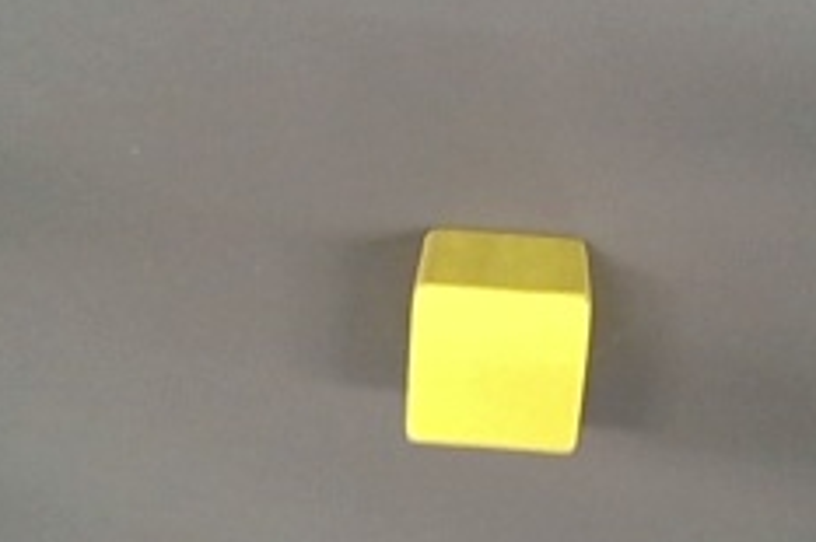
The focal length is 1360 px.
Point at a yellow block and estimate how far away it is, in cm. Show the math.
Pixel: (506, 298)
Opposite edges: (491, 445), (507, 236)
Size in pixels = sqrt((507 - 491)^2 + (445 - 236)^2) = 210 px
Physical size ≈ 6.2 cm
Depth = focal length * physical size / size in pixels = 1360 * 6.2 / 210 = 40.2 cm
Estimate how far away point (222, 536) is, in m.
0.462
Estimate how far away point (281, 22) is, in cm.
40.0
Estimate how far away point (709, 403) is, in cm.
43.2
